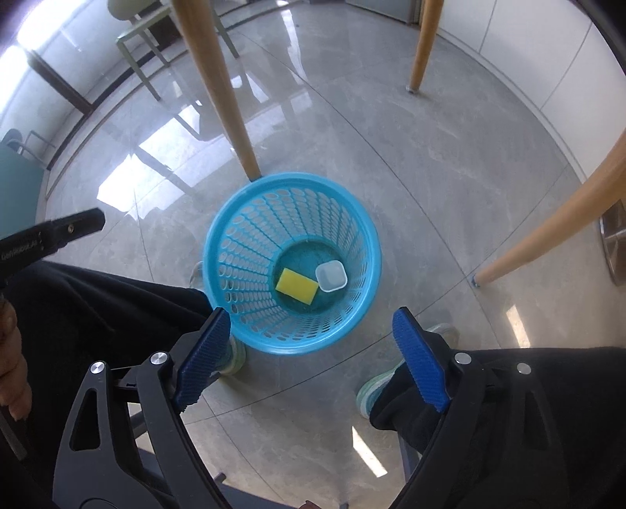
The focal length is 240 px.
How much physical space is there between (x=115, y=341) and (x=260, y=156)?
61.8cm

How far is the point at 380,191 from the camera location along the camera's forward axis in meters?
0.60

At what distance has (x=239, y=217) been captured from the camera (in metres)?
0.40

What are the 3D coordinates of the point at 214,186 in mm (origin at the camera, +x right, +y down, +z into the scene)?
(-294, -187, 679)

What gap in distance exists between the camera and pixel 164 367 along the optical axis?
0.207 ft

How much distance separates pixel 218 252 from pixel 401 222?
0.43m

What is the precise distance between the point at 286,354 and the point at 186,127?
0.91 metres

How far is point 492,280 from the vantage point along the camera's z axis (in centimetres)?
42.2

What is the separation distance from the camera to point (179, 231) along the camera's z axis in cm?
66.4

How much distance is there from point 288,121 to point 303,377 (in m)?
0.74

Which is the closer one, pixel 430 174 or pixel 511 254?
pixel 511 254

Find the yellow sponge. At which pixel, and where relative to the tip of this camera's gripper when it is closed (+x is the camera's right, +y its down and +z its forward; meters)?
(296, 286), offset (-0.035, 0.053, 0.424)

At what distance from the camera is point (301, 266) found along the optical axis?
58.8cm

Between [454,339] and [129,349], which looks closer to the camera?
[129,349]

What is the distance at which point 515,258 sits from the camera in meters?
0.31

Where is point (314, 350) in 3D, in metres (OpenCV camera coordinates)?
(0.004, 0.136, 0.301)

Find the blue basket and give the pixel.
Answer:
[235, 251]

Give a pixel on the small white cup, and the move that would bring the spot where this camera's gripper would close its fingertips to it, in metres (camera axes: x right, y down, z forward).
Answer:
[331, 276], offset (0.042, 0.023, 0.370)

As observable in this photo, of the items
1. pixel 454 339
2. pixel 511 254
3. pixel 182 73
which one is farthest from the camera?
pixel 182 73

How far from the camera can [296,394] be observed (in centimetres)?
51.2
